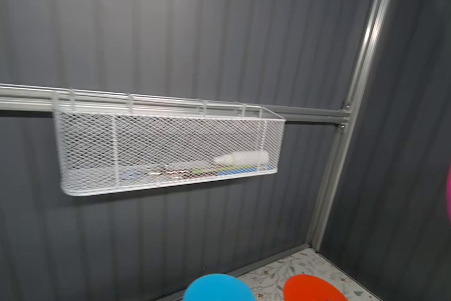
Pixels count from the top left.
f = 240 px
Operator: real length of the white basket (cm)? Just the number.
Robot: 37.9
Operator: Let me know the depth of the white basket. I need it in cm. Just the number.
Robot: 34.2
